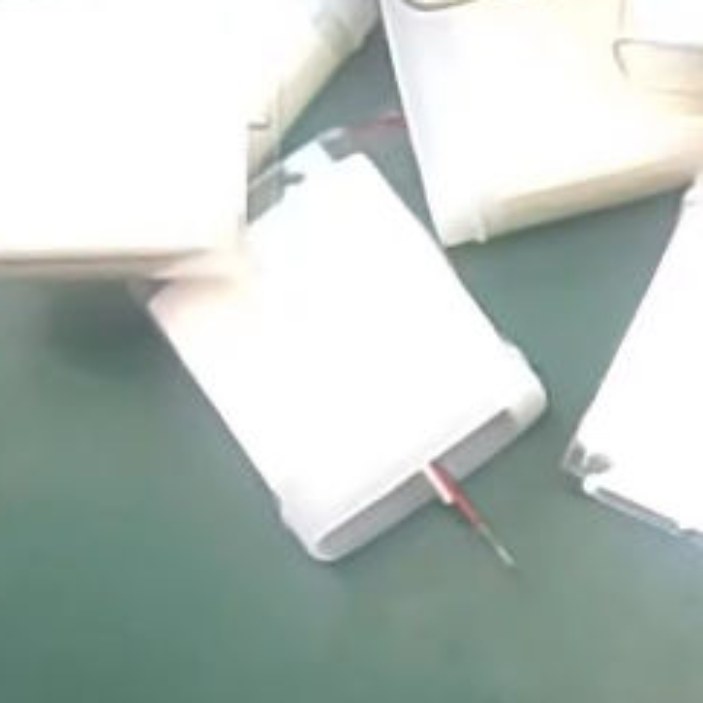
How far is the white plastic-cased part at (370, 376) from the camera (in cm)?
24.6
